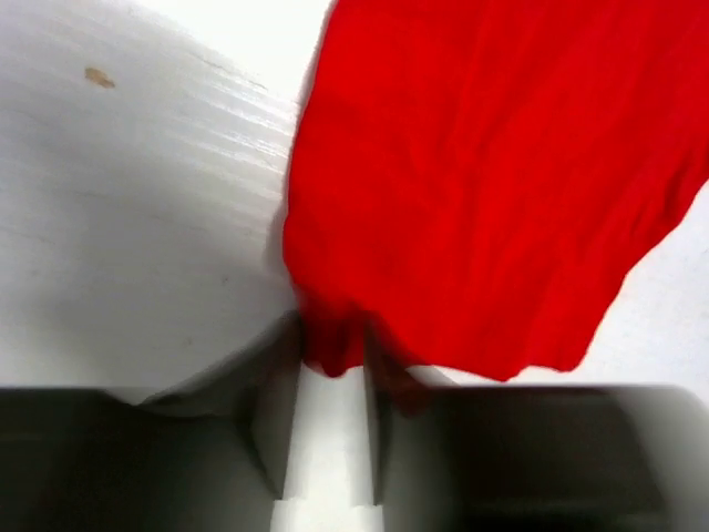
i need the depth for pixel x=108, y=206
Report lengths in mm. Its depth is about 115 millimeters.
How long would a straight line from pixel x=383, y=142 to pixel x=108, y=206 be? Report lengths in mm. Looks like 79 millimeters.
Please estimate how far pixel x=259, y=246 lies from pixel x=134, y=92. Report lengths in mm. I get 53 millimeters.
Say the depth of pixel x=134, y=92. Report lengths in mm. It's roughly 104 millimeters from the lens.
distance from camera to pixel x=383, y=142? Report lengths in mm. It's about 129 millimeters away.
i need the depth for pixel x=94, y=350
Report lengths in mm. About 133 millimeters.
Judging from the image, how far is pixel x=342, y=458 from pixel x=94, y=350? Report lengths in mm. Close to 116 millimeters.
